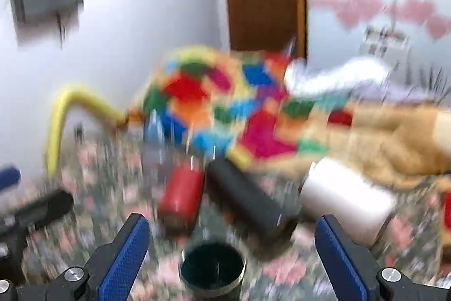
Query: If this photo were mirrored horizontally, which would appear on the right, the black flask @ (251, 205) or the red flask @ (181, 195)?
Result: the red flask
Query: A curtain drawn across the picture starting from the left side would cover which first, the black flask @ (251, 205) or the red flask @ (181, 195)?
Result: the red flask
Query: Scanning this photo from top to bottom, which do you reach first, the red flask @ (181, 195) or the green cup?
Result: the red flask
